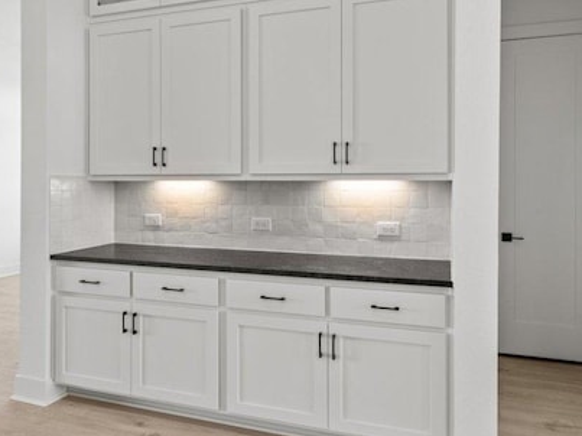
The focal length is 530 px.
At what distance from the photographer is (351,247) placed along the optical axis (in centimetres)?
309

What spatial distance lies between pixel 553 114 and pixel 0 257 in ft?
21.7

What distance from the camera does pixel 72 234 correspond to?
10.5 ft

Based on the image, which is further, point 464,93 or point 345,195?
point 345,195

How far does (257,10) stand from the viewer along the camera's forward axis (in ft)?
9.23

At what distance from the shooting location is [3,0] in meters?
5.14

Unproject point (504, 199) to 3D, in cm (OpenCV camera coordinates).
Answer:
(158, -14, 397)

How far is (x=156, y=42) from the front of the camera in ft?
9.95

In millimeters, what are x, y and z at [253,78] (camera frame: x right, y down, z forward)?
(-204, -756, 2854)

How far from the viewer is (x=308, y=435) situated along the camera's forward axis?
8.76 feet

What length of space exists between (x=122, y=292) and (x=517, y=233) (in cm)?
281

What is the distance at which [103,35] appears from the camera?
3159mm

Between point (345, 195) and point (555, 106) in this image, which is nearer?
point (345, 195)

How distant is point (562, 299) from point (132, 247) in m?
3.02

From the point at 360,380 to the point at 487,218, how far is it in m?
0.93

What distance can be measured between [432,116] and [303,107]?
655 millimetres

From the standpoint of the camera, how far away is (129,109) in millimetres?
3141

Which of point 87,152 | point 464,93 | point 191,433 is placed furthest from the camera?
point 87,152

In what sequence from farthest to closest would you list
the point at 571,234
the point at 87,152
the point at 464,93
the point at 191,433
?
the point at 571,234, the point at 87,152, the point at 191,433, the point at 464,93

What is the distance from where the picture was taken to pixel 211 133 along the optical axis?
297 cm

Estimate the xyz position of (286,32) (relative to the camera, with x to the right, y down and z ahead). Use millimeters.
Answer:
(-24, -980, 2771)

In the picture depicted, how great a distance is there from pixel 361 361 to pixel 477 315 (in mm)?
564

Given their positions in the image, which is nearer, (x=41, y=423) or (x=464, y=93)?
(x=464, y=93)
